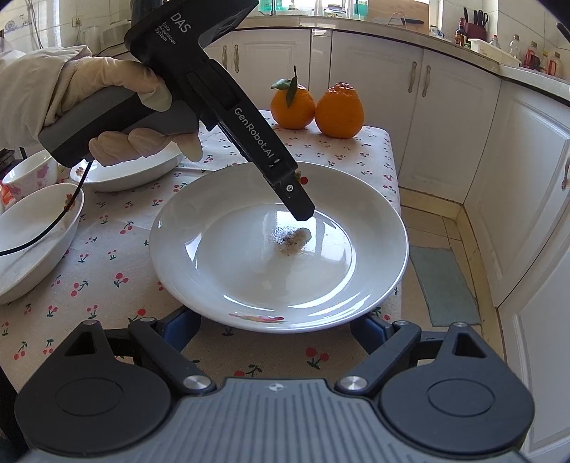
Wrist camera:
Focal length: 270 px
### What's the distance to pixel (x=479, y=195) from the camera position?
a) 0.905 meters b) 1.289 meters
a

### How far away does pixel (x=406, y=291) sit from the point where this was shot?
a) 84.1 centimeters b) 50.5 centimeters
a

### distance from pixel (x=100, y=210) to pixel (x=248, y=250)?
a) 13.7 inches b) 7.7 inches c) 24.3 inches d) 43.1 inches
b

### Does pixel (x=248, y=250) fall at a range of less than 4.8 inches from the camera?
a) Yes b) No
b

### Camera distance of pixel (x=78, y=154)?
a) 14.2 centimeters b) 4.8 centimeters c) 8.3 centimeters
a

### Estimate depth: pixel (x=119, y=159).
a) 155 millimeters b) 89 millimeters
a

